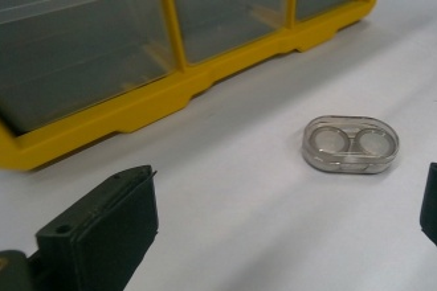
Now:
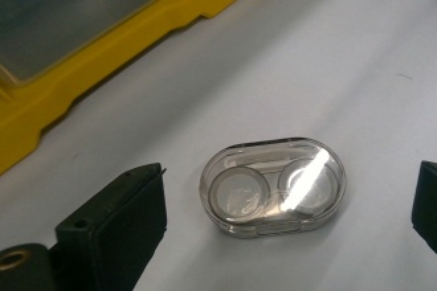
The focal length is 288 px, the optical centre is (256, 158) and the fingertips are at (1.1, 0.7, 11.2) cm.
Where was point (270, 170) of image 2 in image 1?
[350, 132]
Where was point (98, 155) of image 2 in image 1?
[227, 116]
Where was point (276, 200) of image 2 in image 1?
[353, 147]
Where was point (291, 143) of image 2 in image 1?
[364, 120]
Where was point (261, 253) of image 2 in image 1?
[338, 183]
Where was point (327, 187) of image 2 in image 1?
[387, 145]
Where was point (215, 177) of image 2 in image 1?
[314, 130]
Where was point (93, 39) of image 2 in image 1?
[234, 48]
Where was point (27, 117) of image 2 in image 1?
[191, 83]
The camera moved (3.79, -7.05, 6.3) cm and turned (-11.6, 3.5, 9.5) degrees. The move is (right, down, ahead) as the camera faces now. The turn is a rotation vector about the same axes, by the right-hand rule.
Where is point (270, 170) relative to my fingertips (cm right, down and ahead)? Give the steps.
Same point in image 1: (350, 132)
Lens distortion: small
With the camera's turn undone = (350, 132) rotated by (11.6, -3.5, -9.5) degrees = (324, 58)
Shift in y = 58 - 170 = -112 px
Pixels from centre = 58 - 158 = -100 px
Depth = (focal length · move down - pixels from centre · move ahead) / shift = (288 · (-7.05) - (-100) · 6.3) / (-112) = (-2030.4 - (-630)) / (-112) = -1400.4 / (-112) = 12.5 cm
Right of the camera = (x - centre x) · depth / focal length = (270 - 256) · 12.5 / 288 = 0.6 cm
Down from the camera = (y - centre y) · depth / focal length = (170 - 158) · 12.5 / 288 = 0.5 cm
From the fingertips = (right, down, depth) - fingertips = (0.6, 0.5, 12.5) - (1.1, 0.7, 11.2) = (-0.5, -0.2, 1.3) cm
Between the fingers? maybe
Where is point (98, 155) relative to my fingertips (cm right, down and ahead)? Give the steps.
Same point in image 1: (227, 116)
Lens distortion: small
With the camera's turn undone = (227, 116) rotated by (11.6, -3.5, -9.5) degrees = (195, 61)
Shift in x = 195 - 98 = 97 px
Pixels from centre = 195 - 256 = -61 px
Depth = (focal length · move right - pixels from centre · move ahead) / shift = (288 · 3.79 - (-61) · 6.3) / 97 = (1091.52 - (-384.3)) / 97 = 1475.82 / 97 = 15.2 cm
Right of the camera = (x - centre x) · depth / focal length = (98 - 256) · 15.2 / 288 = -8.3 cm
Down from the camera = (y - centre y) · depth / focal length = (155 - 158) · 15.2 / 288 = -0.2 cm
From the fingertips = (right, down, depth) - fingertips = (-8.3, -0.2, 15.2) - (1.1, 0.7, 11.2) = (-9.4, -0.9, 4.0) cm
Between the fingers? no
